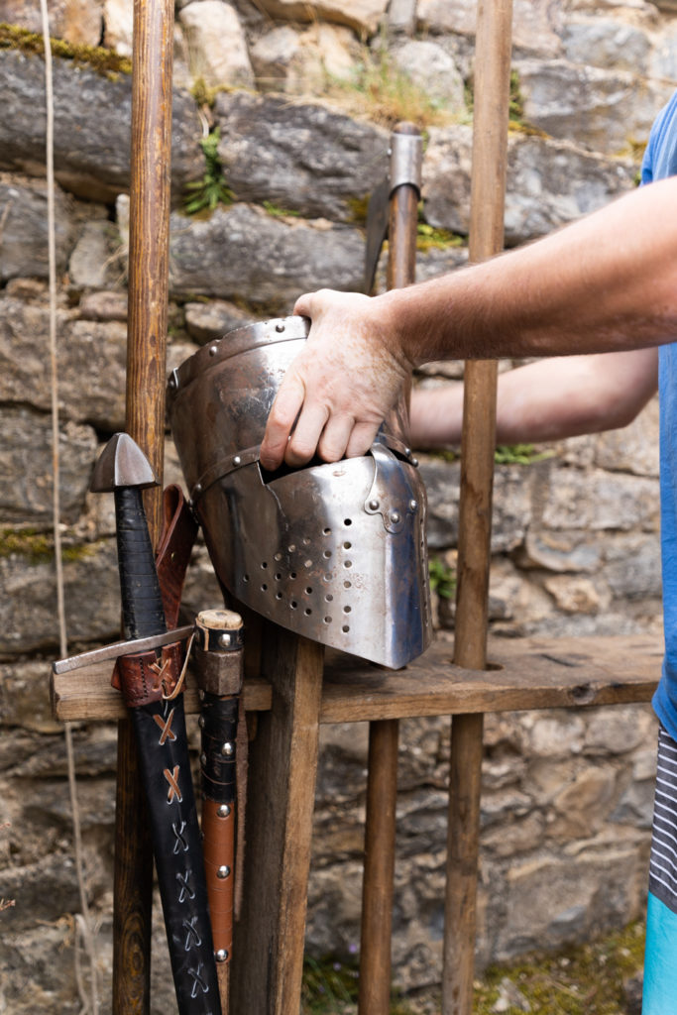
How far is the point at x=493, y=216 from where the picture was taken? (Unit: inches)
46.9 inches

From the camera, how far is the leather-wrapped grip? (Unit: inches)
40.3 inches

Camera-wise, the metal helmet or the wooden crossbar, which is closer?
The metal helmet

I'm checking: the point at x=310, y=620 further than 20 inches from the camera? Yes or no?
Yes

